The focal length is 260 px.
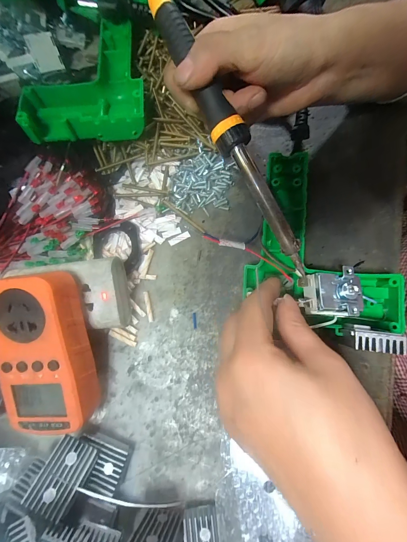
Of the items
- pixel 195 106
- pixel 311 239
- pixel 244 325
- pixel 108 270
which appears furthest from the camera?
pixel 311 239

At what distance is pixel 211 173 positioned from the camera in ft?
0.866

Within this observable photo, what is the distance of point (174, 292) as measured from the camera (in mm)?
247

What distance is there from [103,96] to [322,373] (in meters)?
0.311

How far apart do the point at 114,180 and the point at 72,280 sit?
0.130 metres

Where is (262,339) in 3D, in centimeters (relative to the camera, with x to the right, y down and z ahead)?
(3.0, 3.5, 13.0)

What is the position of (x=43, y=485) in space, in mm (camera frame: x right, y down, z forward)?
(-117, 157, 187)

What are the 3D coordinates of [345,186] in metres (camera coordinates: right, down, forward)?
(0.137, -0.082, 0.246)

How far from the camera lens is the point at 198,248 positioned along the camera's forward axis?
0.253m

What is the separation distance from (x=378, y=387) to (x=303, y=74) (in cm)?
24.0

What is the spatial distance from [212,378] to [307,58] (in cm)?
24.9

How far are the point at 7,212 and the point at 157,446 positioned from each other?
0.264m

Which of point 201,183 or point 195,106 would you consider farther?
point 201,183

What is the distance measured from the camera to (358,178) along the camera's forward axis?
24.6 cm

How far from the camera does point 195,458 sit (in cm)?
21.2

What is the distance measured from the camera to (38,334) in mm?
191

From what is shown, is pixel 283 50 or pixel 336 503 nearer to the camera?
pixel 336 503

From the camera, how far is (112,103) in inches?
10.46

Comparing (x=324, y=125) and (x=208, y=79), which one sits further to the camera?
(x=324, y=125)

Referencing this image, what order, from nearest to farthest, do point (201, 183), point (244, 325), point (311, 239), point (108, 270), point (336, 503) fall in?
point (336, 503) < point (244, 325) < point (108, 270) < point (311, 239) < point (201, 183)

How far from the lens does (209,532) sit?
0.608ft

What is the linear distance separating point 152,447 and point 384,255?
10.25 inches

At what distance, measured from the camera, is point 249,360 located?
122 millimetres
